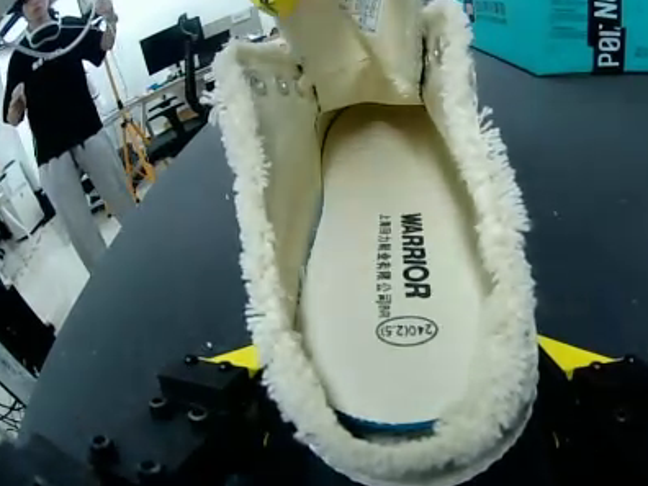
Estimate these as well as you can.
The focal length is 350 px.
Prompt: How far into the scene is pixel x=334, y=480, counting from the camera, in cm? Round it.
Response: It's 9 centimeters away.

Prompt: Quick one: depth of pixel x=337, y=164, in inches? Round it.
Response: Somewhere near 6 inches.

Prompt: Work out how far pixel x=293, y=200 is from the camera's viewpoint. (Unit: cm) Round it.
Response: Around 12 centimeters.

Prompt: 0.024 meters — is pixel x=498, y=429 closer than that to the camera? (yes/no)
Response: No

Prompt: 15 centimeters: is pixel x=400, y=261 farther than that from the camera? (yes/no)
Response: No

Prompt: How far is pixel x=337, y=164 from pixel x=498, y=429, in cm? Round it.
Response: 12 centimeters

